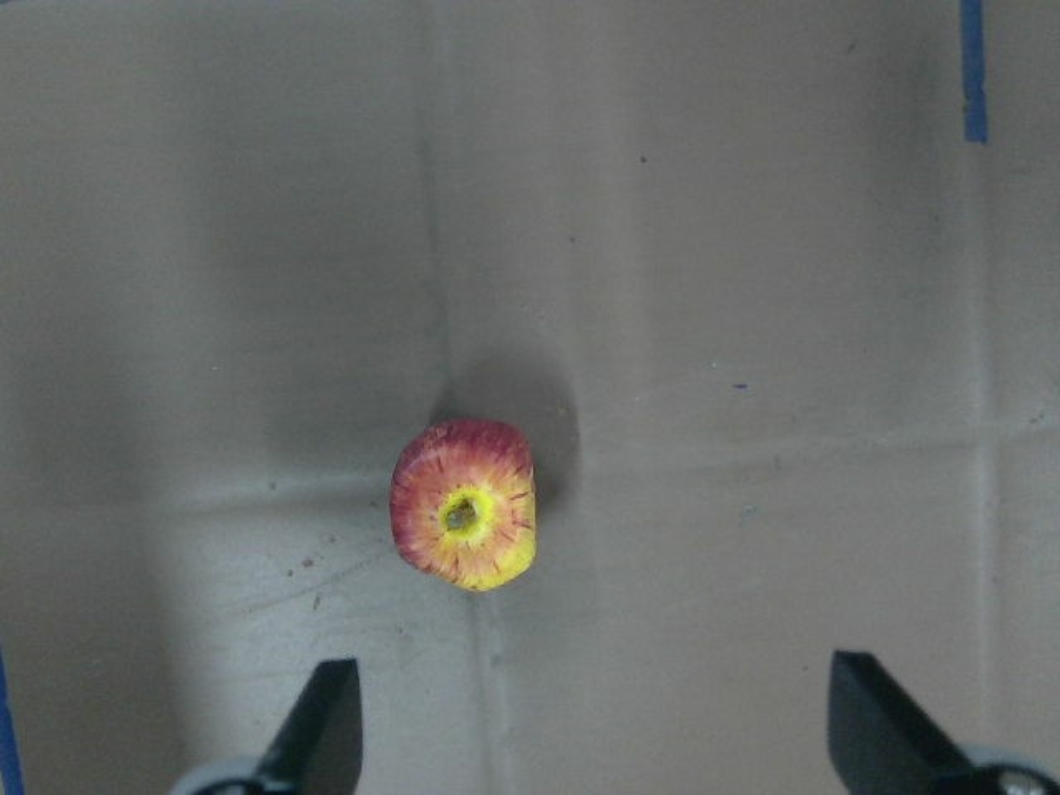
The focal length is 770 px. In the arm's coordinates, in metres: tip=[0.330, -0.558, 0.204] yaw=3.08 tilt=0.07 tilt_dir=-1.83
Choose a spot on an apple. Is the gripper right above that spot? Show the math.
Apple: at (461, 484)
Spot straight below the gripper: (557, 508)
Error right in the picture: about -0.039 m
Error up in the picture: about 0.021 m
Picture right, in the arm's axes = (cos(yaw), sin(yaw)) = (cos(3.08), sin(3.08)) = (-0.998, 0.062)
Picture up, in the arm's axes = (-sin(yaw), cos(yaw)) = (-0.062, -0.998)
Move = error right * picture right + error up * picture up = -0.039 * (-0.998, 0.062) + 0.021 * (-0.062, -0.998) = (0.038, -0.023) m
New position = tip + move = (0.330, -0.558) + (0.038, -0.023) = (0.368, -0.581) m
Distance to move = sqrt(0.038^2 + (-0.023)^2) = 0.044 m
Lined up (within 0.02 m)? 0.044 >= 0.02, so no
